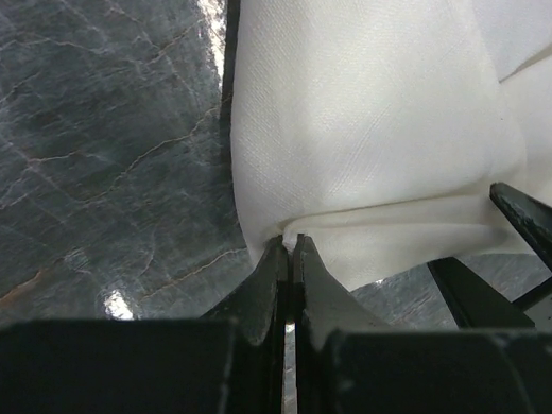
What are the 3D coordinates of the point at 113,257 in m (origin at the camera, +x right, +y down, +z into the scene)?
(-0.053, 0.016, 0.140)

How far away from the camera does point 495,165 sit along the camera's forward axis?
0.20 meters

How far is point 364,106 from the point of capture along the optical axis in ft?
0.50

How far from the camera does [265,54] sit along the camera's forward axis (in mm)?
125

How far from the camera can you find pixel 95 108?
0.375 feet

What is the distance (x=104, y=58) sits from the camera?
0.358 feet

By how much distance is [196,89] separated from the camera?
0.405ft

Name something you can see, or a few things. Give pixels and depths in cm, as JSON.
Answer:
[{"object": "napkin", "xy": [376, 96], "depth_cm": 15.2}]

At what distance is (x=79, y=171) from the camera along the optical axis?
121mm

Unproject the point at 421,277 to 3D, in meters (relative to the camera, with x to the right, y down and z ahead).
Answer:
(0.082, 0.040, 0.231)

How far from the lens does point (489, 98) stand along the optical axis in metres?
0.18

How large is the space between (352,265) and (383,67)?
0.08 m

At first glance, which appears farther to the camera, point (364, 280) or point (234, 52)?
point (364, 280)

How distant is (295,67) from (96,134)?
63 mm

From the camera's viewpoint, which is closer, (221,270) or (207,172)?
(207,172)

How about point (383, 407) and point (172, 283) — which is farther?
point (172, 283)
